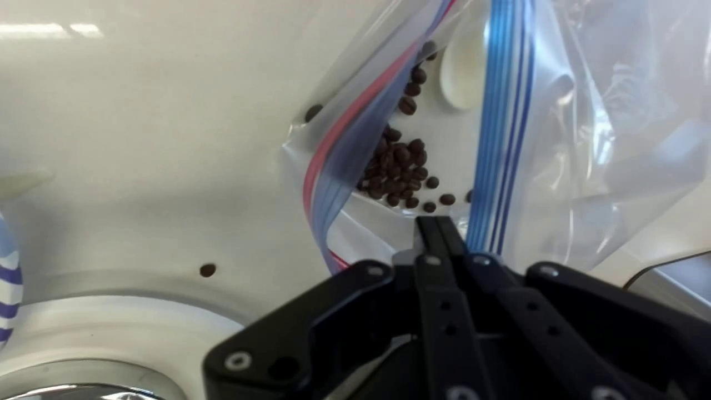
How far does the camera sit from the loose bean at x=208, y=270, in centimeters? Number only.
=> 22.3
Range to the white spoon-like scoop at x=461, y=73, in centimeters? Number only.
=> 21.7
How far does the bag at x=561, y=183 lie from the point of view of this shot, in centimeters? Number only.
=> 30.9
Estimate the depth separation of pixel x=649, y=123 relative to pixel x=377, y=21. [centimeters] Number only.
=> 12.9
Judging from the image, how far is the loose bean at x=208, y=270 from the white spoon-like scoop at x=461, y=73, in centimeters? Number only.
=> 17.4
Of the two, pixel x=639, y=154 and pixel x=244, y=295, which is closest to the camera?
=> pixel x=244, y=295
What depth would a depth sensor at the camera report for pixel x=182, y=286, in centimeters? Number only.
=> 22.2
